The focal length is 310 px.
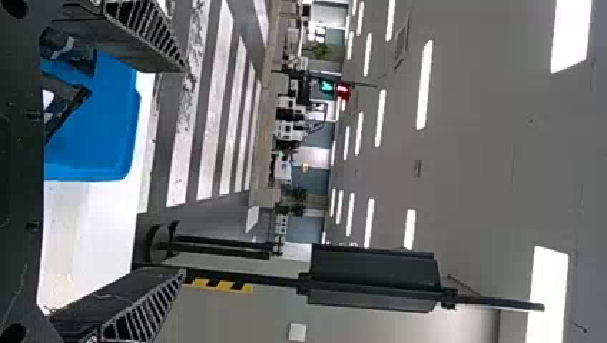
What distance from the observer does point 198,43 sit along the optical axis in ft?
8.95

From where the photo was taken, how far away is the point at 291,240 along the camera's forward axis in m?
12.43

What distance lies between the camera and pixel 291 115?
933.7 centimetres

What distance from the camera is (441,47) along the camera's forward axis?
4.04 meters

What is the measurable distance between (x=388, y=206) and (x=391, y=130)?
1.44 meters

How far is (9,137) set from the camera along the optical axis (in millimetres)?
96

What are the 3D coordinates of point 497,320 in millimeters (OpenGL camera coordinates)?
(1479, -1155, -2344)

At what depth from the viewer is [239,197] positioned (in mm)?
5558

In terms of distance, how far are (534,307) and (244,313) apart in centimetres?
183.2

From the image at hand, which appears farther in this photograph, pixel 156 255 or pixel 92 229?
pixel 156 255

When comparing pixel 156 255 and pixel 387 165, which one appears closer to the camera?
pixel 156 255

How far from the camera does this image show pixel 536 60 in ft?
7.49

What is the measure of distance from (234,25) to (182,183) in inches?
85.69

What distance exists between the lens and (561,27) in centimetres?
205.6

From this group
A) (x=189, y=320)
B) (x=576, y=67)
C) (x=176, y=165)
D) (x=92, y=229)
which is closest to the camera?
(x=92, y=229)

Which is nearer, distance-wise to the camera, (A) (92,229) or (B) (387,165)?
(A) (92,229)

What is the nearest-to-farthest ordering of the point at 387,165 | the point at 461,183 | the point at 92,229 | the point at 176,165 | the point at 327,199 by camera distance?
the point at 92,229, the point at 176,165, the point at 461,183, the point at 387,165, the point at 327,199

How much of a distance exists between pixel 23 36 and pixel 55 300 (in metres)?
0.44

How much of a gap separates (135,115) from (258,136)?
21.509ft

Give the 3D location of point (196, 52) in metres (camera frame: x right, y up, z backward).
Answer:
(-0.947, 1.049, -2.728)

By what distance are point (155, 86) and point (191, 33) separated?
0.75 meters

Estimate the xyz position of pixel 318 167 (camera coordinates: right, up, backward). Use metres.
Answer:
(0.583, 0.096, -12.427)

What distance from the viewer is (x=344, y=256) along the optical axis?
1.70m
